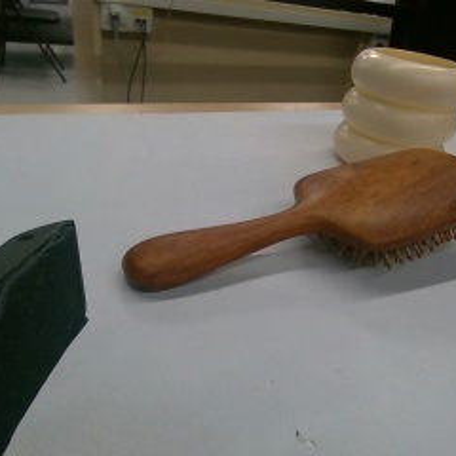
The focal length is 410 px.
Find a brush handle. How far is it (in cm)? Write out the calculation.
Position in the image: (181, 255)
Opposite edges: (125, 275), (302, 216)
Apparent span = √((302 - 125)² + (275 - 216)²) = 187 px
Real span ≈ 9.8 cm
Depth = focal length × real span / apparent span = 410 × 9.8 / 187 = 21.5 cm
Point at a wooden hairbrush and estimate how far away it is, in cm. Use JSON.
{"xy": [396, 204], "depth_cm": 23.5}
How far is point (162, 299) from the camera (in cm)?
20.2
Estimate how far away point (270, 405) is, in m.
0.16
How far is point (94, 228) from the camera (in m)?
0.24
